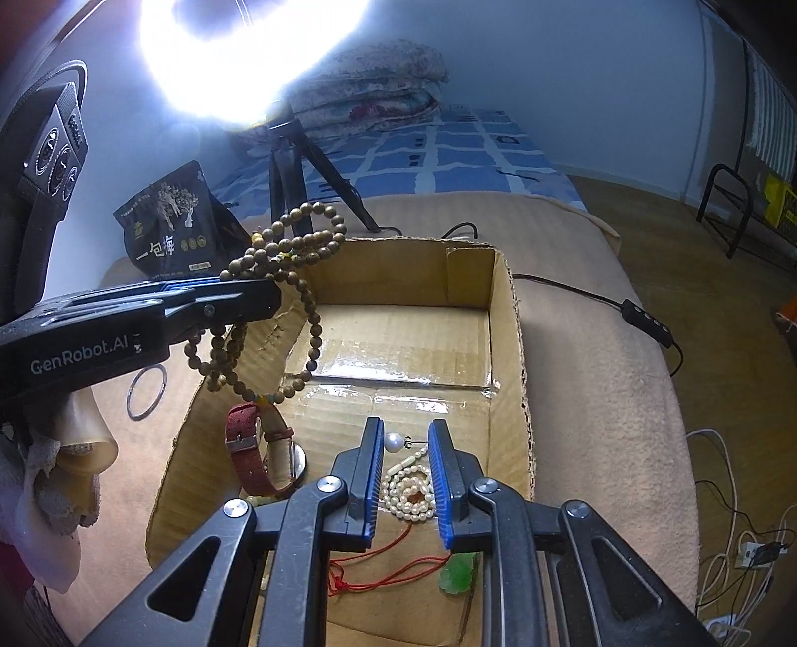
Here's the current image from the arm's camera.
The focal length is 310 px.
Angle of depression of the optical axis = 46°
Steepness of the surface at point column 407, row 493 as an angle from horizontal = 7°
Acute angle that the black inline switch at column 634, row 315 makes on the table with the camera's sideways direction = 29°
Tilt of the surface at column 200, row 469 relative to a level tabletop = 78°
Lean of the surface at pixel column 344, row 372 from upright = 86°
